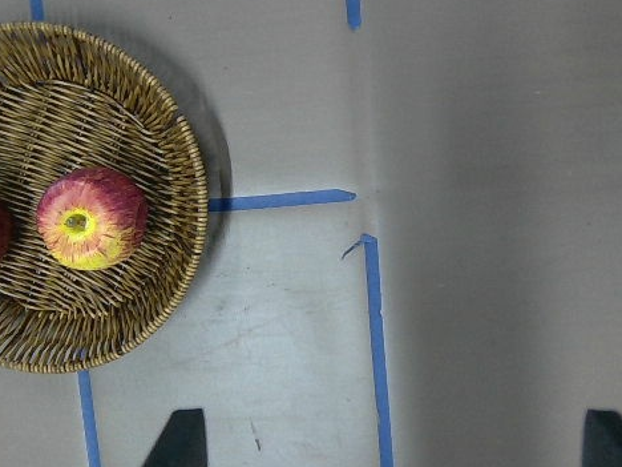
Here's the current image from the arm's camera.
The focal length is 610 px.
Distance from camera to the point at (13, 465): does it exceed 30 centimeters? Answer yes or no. Yes
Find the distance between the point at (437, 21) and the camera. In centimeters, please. About 43.5 centimeters
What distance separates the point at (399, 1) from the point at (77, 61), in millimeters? About 235 millimeters
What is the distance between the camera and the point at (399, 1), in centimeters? About 43.6 centimeters
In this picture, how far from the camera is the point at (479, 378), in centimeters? About 46.4 centimeters
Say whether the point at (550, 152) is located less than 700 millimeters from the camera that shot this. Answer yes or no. Yes
